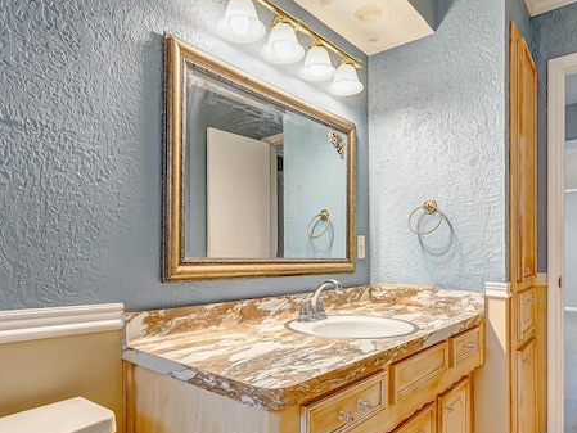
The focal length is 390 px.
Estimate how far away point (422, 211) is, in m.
1.846
